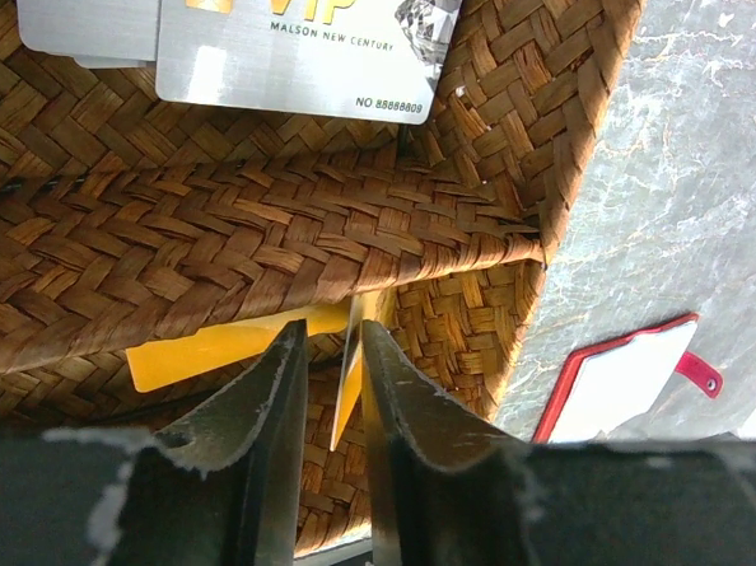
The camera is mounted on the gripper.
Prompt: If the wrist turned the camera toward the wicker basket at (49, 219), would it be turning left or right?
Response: left

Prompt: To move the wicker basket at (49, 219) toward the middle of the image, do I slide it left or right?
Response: right

